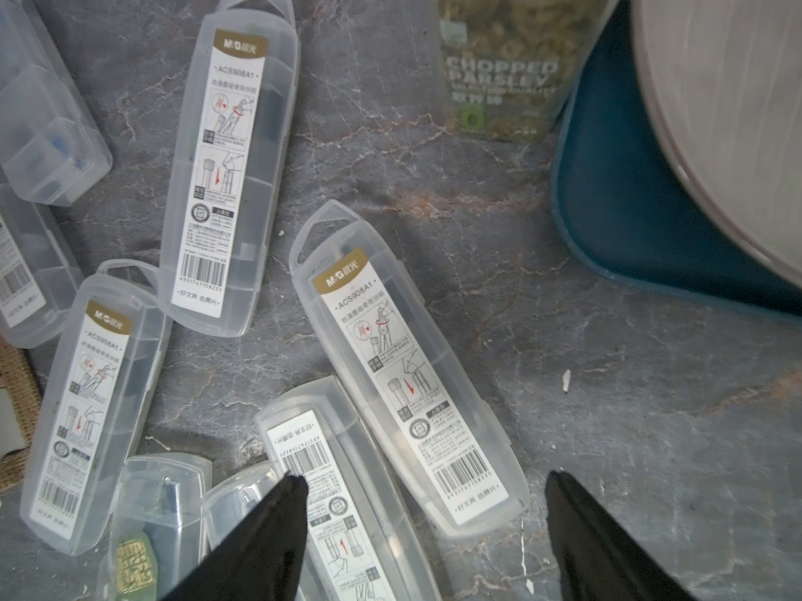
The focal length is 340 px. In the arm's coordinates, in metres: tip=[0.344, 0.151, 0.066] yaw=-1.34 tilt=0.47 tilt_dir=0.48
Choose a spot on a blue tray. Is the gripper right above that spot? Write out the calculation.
Blue tray: pixel (632, 224)
Where the gripper would land: (442, 430)
Gap right in the picture ≈ 0.074 m
Gap up in the picture ≈ 0.079 m
Picture right, in the arm's axes = (cos(yaw), sin(yaw)) = (cos(-1.34), sin(-1.34)) = (0.229, -0.973)
Picture up, in the arm's axes = (-sin(yaw), cos(yaw)) = (0.973, 0.229)
Move = gap right × picture right + gap up × picture up = 0.074 × (0.229, -0.973) + 0.079 × (0.973, 0.229) = (0.094, -0.054) m
Target = tip + move = (0.344, 0.151) + (0.094, -0.054) = (0.438, 0.097) m
Distance to move = √(0.094² + (-0.054)²) = 0.108 m
Lined up (within 0.02 m)? 0.108 ≥ 0.02, so no
